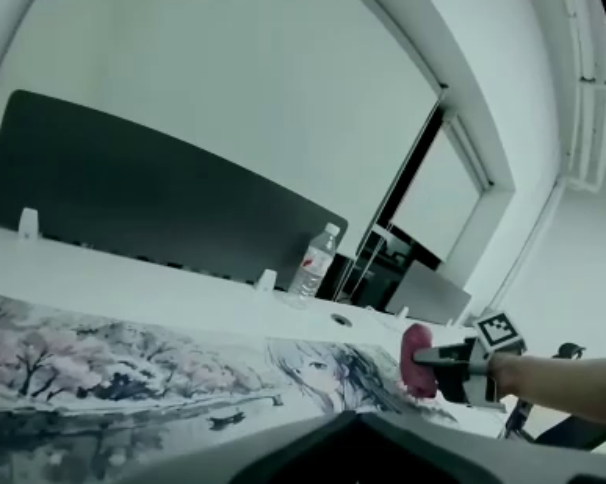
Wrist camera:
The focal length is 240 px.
I'm wondering how far point (561, 312) is from the point at (415, 381). (Unit: cm) Answer: Approximately 245.1 cm.
How far off is point (462, 124) from whoever took this picture? (Unit: cm) Answer: It's about 104.3 cm away.
Given the point at (415, 381) and point (528, 158), return the one closer to the camera. Answer: I'd say the point at (415, 381).
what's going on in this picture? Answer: a tilted view of a white desk with a printed mat of blossom trees and an anime-style face, a clear bottle near a dark divider, and an arm at the right with a gripper-like device holding something reddish-pink.
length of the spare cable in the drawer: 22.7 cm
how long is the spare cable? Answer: 22.7 cm
Nearer to camera: point (489, 202), or point (436, 401)? Answer: The nearer one is point (436, 401).
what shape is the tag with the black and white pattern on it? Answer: square
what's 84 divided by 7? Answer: 12
